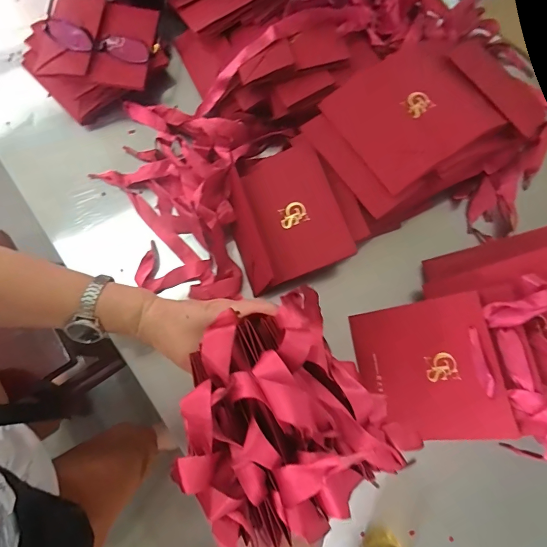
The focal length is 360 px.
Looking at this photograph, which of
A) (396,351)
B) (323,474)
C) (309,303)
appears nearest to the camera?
(323,474)

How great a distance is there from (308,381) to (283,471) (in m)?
0.068

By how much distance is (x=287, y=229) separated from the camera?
0.418 m

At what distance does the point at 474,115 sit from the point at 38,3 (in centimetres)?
69.0

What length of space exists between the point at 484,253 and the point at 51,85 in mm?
584

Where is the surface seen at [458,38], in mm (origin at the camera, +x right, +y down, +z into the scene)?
(252, -321, 485)

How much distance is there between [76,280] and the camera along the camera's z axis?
1.036 feet

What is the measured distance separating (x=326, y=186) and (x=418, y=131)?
0.389 ft

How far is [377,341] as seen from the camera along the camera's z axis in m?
0.408

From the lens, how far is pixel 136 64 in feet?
1.559

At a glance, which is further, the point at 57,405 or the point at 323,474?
the point at 57,405

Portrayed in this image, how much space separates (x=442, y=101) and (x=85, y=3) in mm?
519

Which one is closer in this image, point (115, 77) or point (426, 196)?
point (426, 196)

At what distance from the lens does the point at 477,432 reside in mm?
340

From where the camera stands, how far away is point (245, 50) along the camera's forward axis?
1.525ft

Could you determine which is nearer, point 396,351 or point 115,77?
point 396,351

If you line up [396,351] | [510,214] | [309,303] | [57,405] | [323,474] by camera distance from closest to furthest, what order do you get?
[323,474], [309,303], [396,351], [510,214], [57,405]

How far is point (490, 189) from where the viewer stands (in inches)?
17.89

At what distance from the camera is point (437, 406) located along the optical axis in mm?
364

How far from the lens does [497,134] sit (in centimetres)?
41.6

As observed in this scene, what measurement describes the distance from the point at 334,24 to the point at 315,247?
300 mm

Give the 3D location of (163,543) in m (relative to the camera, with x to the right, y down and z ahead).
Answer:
(-0.318, 0.777, 1.023)

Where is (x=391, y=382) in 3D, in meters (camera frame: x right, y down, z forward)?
(0.131, 0.120, 0.393)
